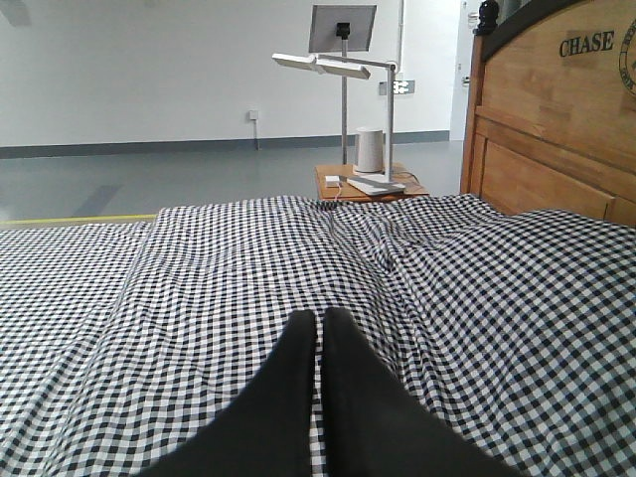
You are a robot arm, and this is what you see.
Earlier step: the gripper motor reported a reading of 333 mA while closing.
Q: Work out how far the light wooden headboard at 556,130 is from the camera's viewpoint.
A: About 1093 millimeters.
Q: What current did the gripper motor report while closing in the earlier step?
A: The gripper motor reported 333 mA.
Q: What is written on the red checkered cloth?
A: The checkered cloth is black and white, not red, and no writing is visible on it.
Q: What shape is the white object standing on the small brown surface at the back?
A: Roughly cylindrical
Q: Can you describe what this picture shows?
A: A bed-like surface covered in a black-and-white checked cloth stands in a room with a wooden headboard marked CHASE on the right, a small brown surface holding a white object behind it, and dark gripper parts at the bottom.
